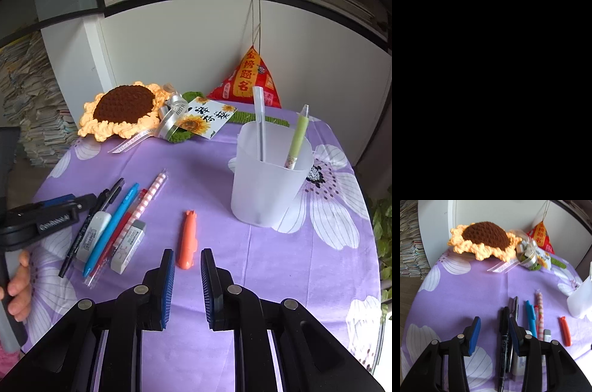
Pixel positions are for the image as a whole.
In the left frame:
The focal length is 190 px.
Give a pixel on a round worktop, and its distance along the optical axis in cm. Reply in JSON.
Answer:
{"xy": [281, 271], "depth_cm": 16.9}

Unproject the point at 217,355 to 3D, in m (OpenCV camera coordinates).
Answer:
(0.022, 0.144, 0.122)

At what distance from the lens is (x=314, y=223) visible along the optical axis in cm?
20.1

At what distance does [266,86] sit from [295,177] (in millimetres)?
381

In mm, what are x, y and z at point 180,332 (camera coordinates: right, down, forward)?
(-13, 127, 138)

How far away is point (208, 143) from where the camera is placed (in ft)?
0.981

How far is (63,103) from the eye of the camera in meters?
0.677

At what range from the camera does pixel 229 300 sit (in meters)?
0.073

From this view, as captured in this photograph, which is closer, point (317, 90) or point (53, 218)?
point (53, 218)

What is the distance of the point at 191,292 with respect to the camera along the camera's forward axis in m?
0.163

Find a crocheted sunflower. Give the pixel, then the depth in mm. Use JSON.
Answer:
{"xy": [124, 108], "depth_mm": 291}

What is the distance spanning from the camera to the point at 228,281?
0.086 meters

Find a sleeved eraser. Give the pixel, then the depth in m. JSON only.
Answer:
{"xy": [128, 246], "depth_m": 0.187}

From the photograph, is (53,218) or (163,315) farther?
(53,218)

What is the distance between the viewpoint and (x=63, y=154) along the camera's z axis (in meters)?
1.001

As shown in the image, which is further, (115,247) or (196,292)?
(115,247)

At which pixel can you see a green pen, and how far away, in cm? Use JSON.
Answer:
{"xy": [299, 136], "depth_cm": 15.0}

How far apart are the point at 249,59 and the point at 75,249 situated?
1.864 ft

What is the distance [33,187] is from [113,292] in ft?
4.835

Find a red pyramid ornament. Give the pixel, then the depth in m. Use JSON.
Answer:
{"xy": [247, 82], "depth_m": 0.403}

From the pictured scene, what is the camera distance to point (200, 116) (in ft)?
1.007

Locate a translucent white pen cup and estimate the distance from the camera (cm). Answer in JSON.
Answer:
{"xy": [269, 181], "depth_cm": 14.4}

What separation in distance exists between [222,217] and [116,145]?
24.1 cm
